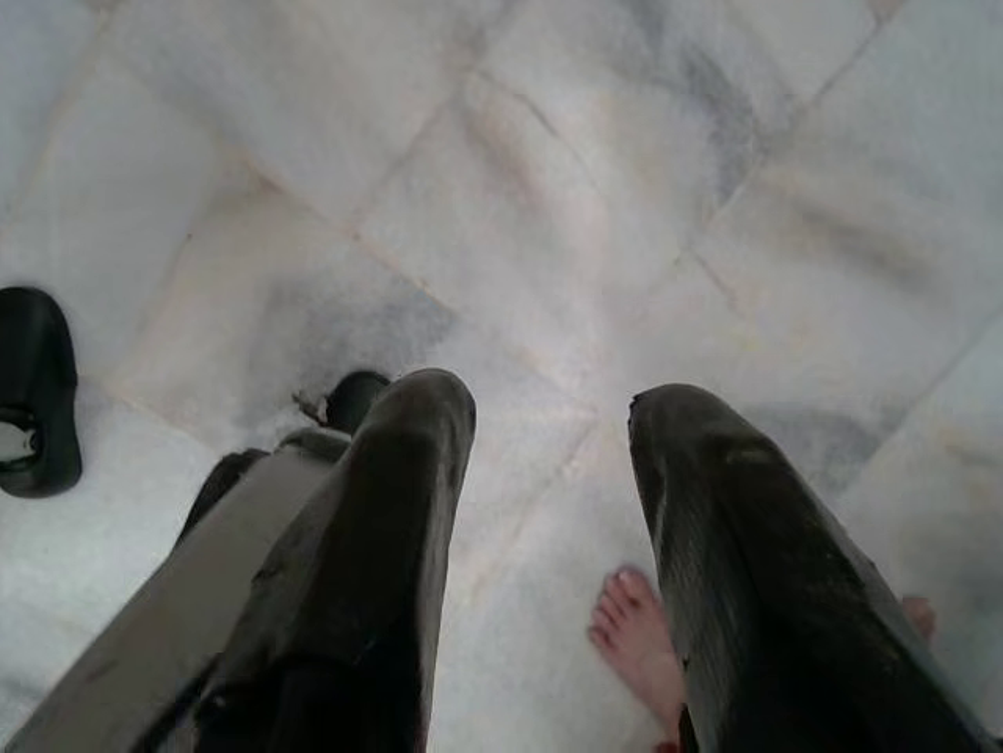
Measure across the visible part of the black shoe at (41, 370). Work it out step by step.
Physical size ≈ 19.5 cm
Edges: (41, 291), (41, 496)
Apparent size = 496 - 291 = 205 px
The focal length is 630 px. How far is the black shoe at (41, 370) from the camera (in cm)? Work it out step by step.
Depth = focal length · physical size / apparent size = 630 · 19.5 / 205 = 59.9 cm
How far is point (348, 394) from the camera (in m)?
0.617
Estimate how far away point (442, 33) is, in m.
0.618
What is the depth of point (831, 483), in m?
0.750
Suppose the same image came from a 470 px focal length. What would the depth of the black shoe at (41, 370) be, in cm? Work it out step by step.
Depth = focal length · physical size / apparent size = 470 · 19.5 / 205 = 44.7 cm
